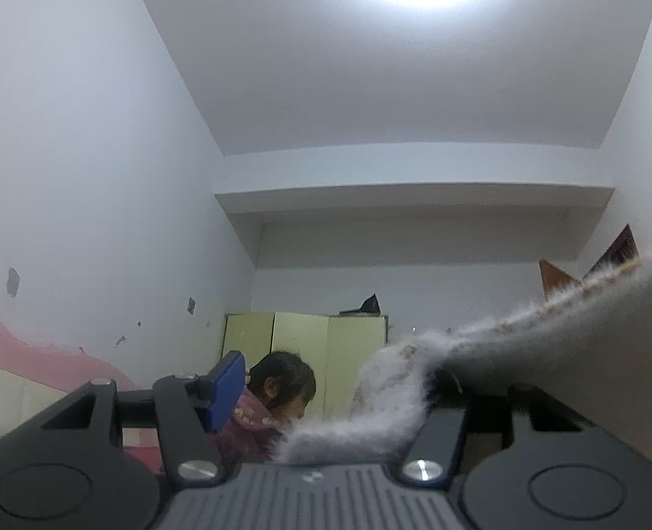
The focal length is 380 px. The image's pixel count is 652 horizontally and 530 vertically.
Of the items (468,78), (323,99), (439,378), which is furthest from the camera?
(323,99)

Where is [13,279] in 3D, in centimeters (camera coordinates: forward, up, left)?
(100.8, -4.4, 109.4)

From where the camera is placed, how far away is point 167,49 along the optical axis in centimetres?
196.0

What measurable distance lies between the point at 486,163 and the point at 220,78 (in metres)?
1.831

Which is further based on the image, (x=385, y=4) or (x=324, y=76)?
(x=324, y=76)

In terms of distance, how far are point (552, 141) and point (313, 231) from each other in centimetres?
210.0

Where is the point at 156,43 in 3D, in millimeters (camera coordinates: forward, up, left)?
(1862, 1352, 1007)

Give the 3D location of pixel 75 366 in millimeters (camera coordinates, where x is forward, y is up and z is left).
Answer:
(1216, -395, 976)

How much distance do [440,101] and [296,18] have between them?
1014 millimetres

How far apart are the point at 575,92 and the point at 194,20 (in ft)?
7.701

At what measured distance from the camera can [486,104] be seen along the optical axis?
6.952ft

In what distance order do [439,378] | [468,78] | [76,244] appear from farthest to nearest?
[468,78] > [76,244] > [439,378]

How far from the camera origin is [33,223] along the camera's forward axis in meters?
1.120

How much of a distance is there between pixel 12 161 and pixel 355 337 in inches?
86.13

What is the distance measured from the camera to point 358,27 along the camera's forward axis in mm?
1786

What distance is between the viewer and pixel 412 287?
2.934m

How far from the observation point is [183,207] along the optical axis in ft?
7.273

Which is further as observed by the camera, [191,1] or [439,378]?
[191,1]

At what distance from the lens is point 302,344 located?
101.35 inches

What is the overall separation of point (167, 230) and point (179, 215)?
0.172 m

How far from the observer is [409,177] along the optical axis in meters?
2.447

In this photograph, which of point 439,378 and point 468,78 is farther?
point 468,78

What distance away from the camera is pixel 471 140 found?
242.1 centimetres
